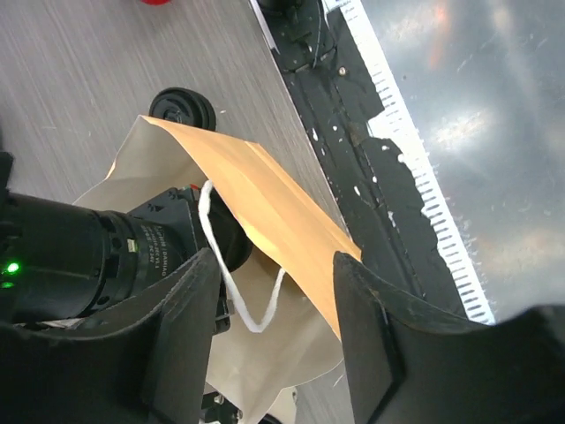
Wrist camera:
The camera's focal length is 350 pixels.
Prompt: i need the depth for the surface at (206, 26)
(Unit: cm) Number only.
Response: 48.9

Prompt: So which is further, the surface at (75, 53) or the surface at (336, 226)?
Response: surface at (75, 53)

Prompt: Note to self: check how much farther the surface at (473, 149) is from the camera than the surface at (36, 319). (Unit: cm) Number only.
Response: 28.5

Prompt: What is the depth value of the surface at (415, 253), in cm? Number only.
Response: 45.9

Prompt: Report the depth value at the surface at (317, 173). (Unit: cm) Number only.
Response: 47.8

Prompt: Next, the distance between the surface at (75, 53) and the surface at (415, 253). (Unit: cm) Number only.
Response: 59.6

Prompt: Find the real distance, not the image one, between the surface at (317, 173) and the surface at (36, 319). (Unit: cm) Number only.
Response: 38.1

